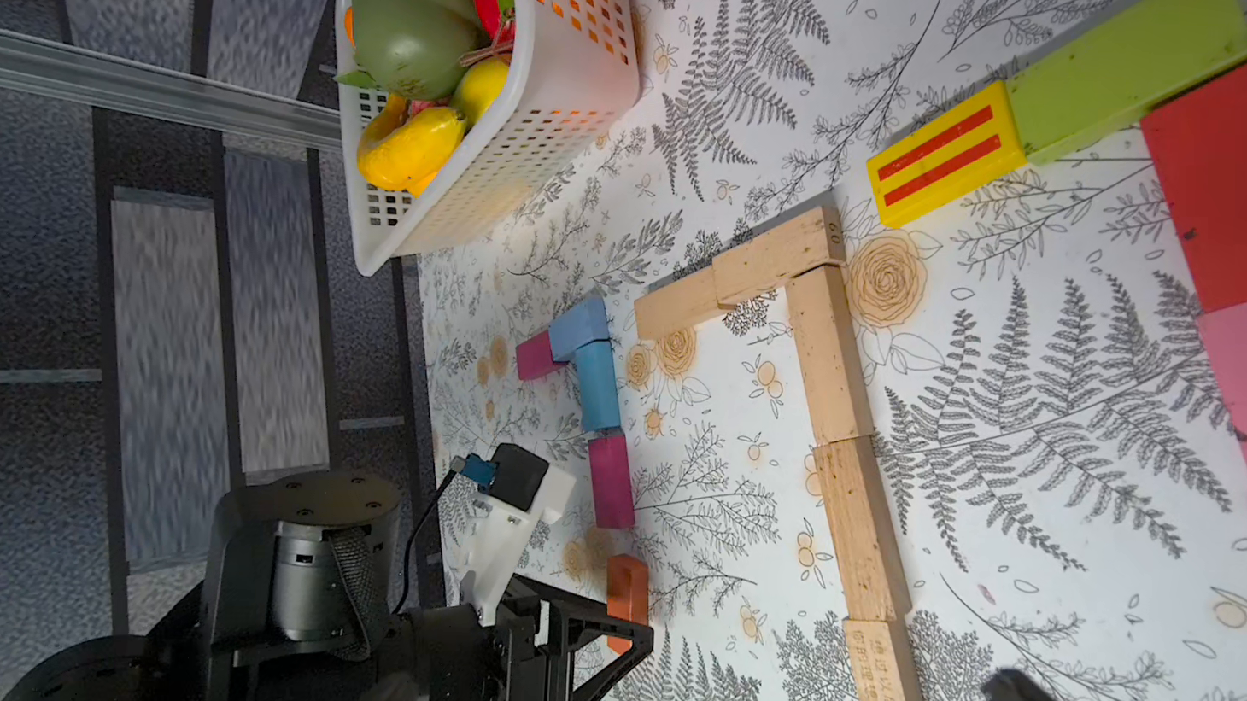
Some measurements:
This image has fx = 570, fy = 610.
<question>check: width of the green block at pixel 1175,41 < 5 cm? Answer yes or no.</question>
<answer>yes</answer>
